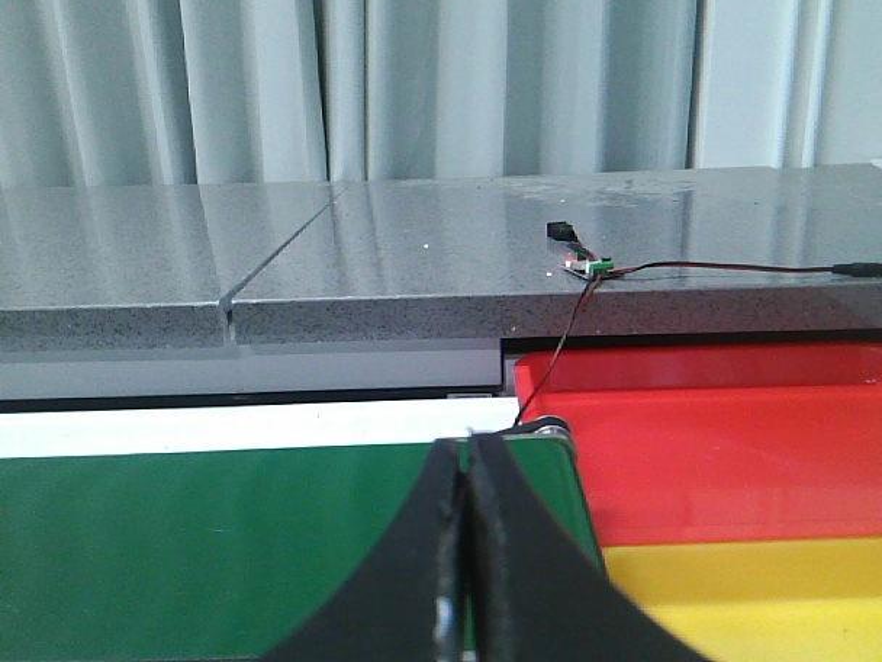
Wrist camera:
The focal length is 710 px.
Your fingertips get to the yellow plastic tray seen at <768, 598> if you move the hand 154mm right, 204mm down and 195mm forward.
